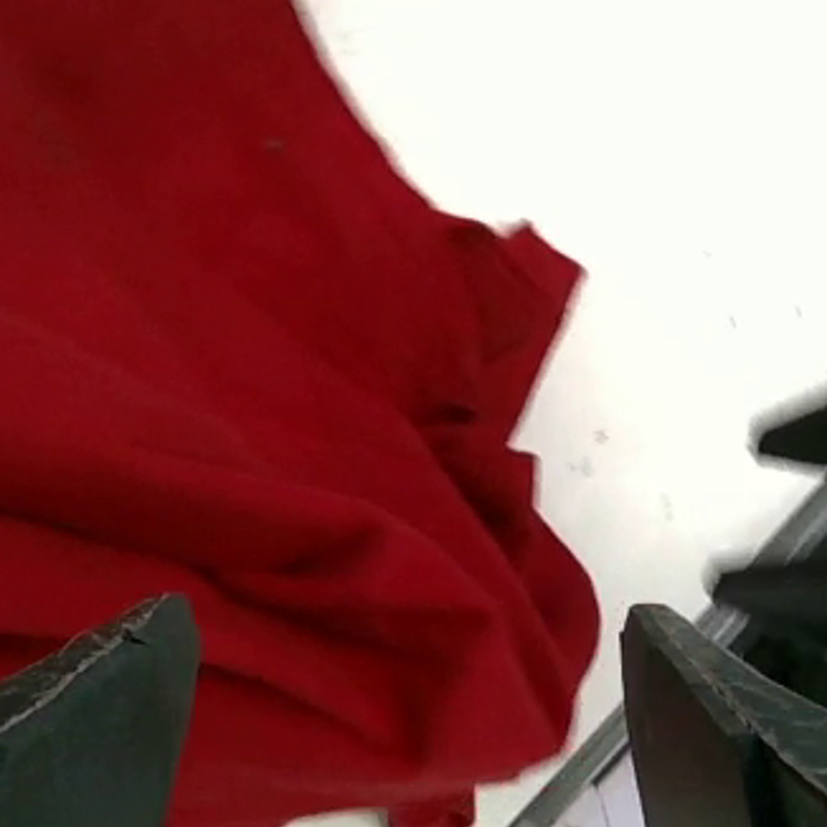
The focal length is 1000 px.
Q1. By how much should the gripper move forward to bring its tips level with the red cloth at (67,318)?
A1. approx. 9.5 cm

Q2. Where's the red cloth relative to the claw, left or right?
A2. left

